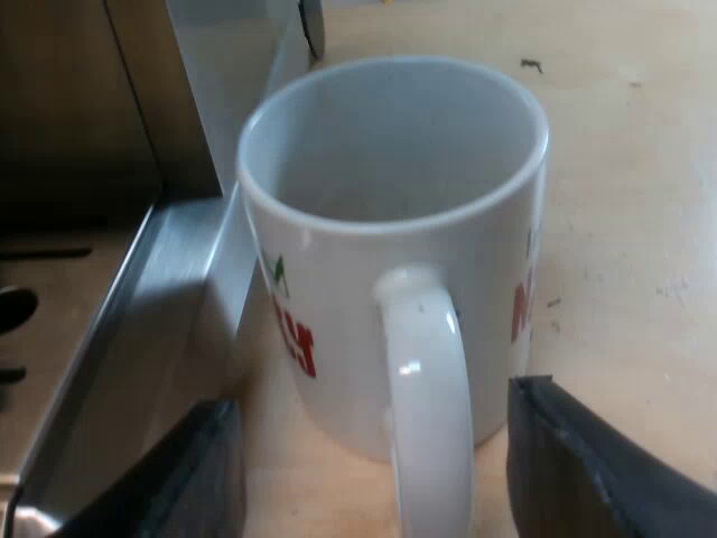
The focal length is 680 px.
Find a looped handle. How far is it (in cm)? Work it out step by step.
Pixel: (431, 392)
Opposite edges: (391, 407), (469, 398)
Apparent span = sqrt((469 - 391)^2 + (407 - 398)^2) = 79 px
True span: about 1.6 cm
Depth = focal length * true span / apparent span = 680 * 1.6 / 79 = 13.8 cm
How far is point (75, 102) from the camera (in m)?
0.218
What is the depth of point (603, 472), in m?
0.090
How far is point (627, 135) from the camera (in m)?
0.335
